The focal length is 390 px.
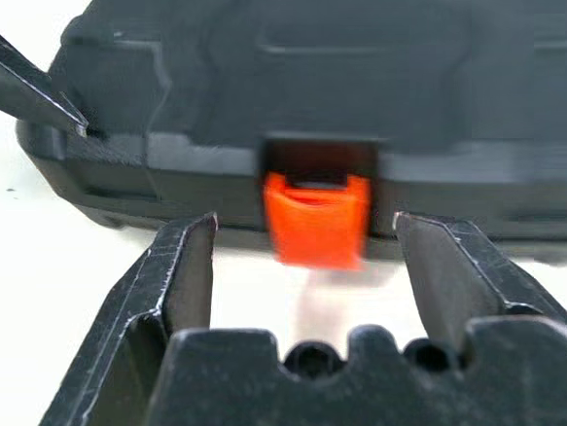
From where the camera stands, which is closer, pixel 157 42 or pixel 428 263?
pixel 428 263

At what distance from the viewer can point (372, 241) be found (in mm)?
138

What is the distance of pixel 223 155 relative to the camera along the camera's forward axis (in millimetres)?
121

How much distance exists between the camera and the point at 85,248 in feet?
0.572

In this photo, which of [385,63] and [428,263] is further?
[385,63]

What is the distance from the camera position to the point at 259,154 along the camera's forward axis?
12.0 centimetres

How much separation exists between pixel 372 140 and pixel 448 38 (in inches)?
2.44

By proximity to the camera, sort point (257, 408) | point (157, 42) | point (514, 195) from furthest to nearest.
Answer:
point (157, 42), point (514, 195), point (257, 408)

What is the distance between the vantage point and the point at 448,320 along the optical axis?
0.076 meters

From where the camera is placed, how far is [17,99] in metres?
0.125

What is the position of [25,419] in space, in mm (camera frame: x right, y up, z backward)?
(-92, -74, -133)

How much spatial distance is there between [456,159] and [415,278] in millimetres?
39

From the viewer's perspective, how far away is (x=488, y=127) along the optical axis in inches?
4.71

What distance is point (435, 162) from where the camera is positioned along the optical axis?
114 millimetres

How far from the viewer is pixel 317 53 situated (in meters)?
0.144

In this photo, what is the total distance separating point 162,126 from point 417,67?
92 millimetres

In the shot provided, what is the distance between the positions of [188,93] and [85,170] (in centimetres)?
4.6

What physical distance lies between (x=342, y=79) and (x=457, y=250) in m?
0.083

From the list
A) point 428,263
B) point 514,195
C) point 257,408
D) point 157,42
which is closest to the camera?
point 257,408

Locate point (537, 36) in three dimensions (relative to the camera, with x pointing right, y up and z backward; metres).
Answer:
(0.094, 0.066, -0.141)

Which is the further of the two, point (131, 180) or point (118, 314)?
point (131, 180)

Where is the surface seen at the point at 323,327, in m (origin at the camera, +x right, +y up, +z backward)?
(0.016, -0.044, -0.149)

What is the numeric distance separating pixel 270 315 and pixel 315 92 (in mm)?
86
